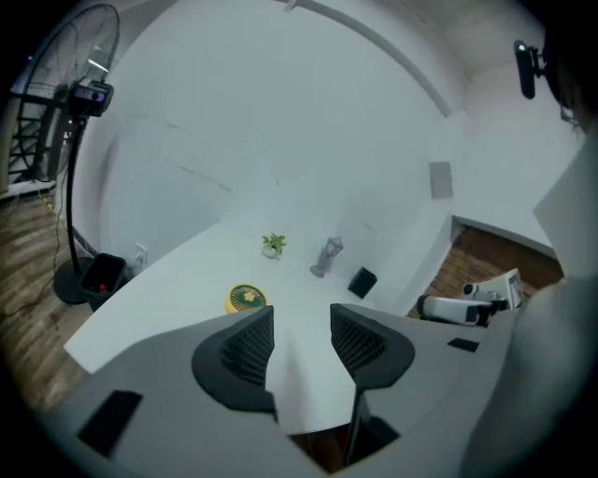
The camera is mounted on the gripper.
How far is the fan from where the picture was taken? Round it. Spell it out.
twenty-three centimetres
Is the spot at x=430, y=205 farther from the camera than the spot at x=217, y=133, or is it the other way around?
the spot at x=430, y=205
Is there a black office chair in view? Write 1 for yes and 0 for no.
0
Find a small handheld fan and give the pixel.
can't see any small handheld fan
